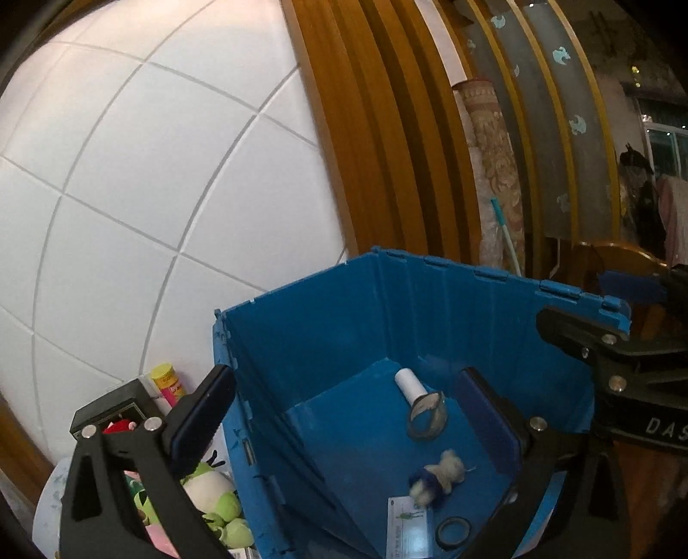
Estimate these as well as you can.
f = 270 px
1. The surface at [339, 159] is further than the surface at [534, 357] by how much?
0.279 metres.
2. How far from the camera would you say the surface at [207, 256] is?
0.596 metres.
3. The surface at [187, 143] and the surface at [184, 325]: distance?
0.469 metres.
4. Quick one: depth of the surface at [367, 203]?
0.643 metres.
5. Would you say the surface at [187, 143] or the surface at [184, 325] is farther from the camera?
The surface at [184, 325].
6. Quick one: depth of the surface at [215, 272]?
0.615 metres.
